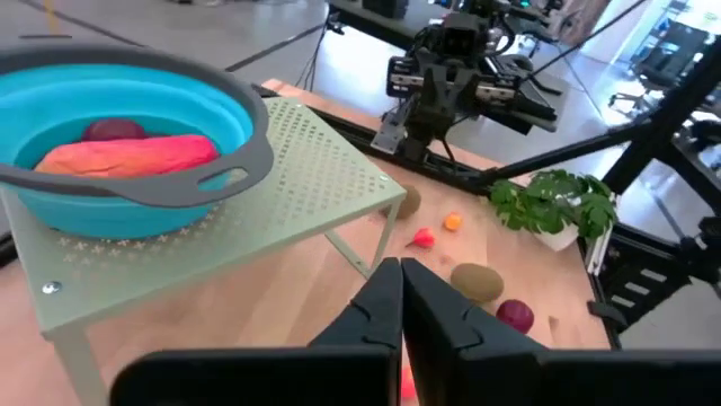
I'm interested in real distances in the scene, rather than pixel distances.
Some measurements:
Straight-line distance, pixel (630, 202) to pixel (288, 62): 313cm.
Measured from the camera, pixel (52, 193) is 19cm away.
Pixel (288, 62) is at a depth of 331cm.
